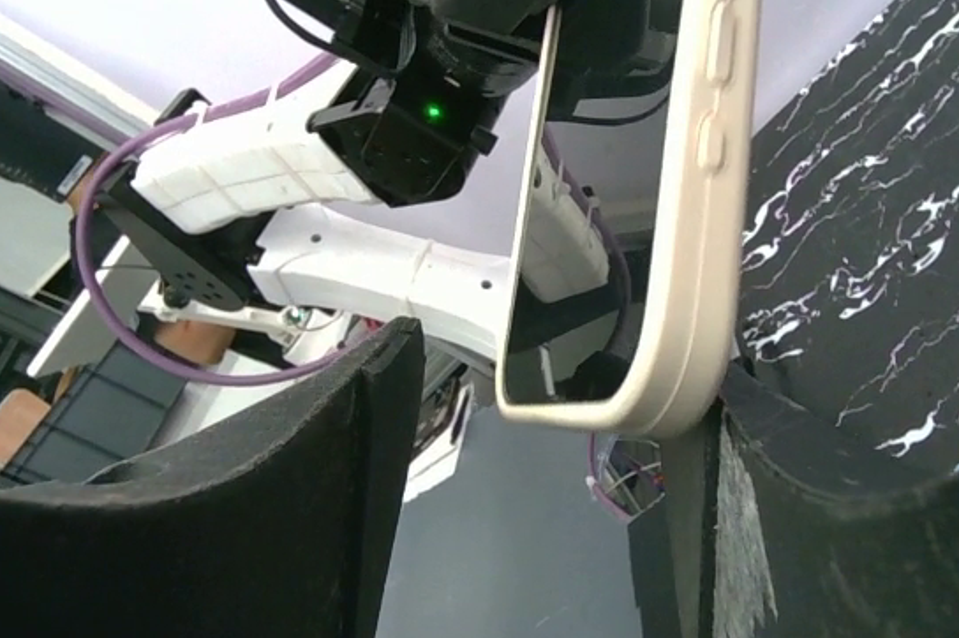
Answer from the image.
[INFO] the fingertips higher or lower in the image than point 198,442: Higher.
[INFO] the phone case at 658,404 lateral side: Right.
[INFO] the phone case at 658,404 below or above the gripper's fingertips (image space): Below.
